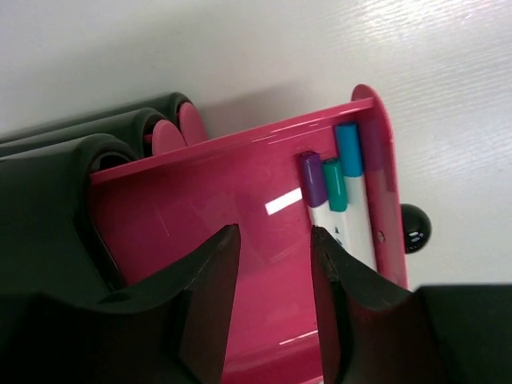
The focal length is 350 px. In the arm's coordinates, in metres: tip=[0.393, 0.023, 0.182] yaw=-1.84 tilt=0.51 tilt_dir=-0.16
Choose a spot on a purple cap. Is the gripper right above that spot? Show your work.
Purple cap: pixel (311, 163)
Going straight down, the gripper lands at: (281, 187)
Error right in the picture: about 0.018 m
Error up in the picture: about 0.015 m
Picture right, in the arm's axes = (cos(yaw), sin(yaw)) = (cos(-1.84), sin(-1.84)) = (-0.266, -0.964)
Picture up, in the arm's axes = (-sin(yaw), cos(yaw)) = (0.964, -0.266)
Move = error right * picture right + error up * picture up = 0.018 * (-0.266, -0.964) + 0.015 * (0.964, -0.266) = (0.010, -0.021) m
Target = tip + move = (0.393, 0.023) + (0.010, -0.021) = (0.403, 0.002) m
Distance to move = sqrt(0.010^2 + (-0.021)^2) = 0.023 m
Lined up (within 0.02 m)? 0.023 >= 0.02, so no
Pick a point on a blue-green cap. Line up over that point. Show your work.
Blue-green cap: pixel (331, 166)
Going straight down, the gripper lands at: (281, 187)
Error right in the picture: about 0.029 m
Error up in the picture: about 0.013 m
Picture right, in the arm's axes = (cos(yaw), sin(yaw)) = (cos(-1.84), sin(-1.84)) = (-0.266, -0.964)
Picture up, in the arm's axes = (-sin(yaw), cos(yaw)) = (0.964, -0.266)
Move = error right * picture right + error up * picture up = 0.029 * (-0.266, -0.964) + 0.013 * (0.964, -0.266) = (0.005, -0.031) m
Target = tip + move = (0.393, 0.023) + (0.005, -0.031) = (0.398, -0.008) m
Distance to move = sqrt(0.005^2 + (-0.031)^2) = 0.031 m
Already lined up (within 0.02 m)? 0.031 >= 0.02, so no
